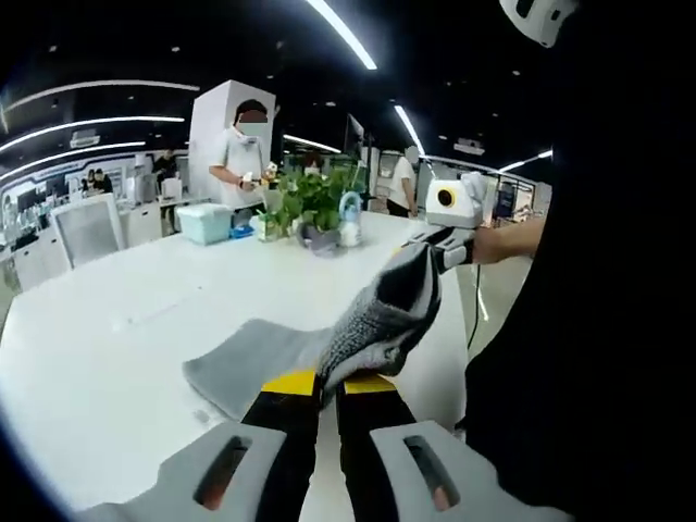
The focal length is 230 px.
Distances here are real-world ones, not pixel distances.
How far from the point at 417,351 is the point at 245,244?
71.4 centimetres

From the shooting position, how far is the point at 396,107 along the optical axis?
3.294 meters

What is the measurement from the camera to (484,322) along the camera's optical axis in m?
1.865

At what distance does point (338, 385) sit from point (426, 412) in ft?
0.744

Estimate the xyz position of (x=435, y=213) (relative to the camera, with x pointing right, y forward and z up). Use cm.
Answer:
(13.8, 29.5, 7.0)

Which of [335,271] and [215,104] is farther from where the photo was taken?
[215,104]

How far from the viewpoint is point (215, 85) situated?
2509 millimetres

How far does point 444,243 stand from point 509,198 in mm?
5920

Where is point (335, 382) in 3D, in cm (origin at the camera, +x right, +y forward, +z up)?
(0.0, 9.7, -5.5)

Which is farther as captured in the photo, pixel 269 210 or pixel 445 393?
pixel 269 210

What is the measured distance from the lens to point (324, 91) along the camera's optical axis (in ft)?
9.929

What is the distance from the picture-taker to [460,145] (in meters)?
4.307

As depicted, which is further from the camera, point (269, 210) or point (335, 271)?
point (269, 210)

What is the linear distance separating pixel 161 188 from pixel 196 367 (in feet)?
11.543

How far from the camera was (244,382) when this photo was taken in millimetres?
260

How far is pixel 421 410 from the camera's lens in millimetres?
240

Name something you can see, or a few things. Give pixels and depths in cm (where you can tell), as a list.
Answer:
- white counter (129, 315)
- leafy plant (309, 195): 79.9 cm
- grey towel (370, 321)
- pale blue bin (204, 223): 74.9 cm
- standing person (240, 152): 132.7 cm

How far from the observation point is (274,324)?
1.288ft
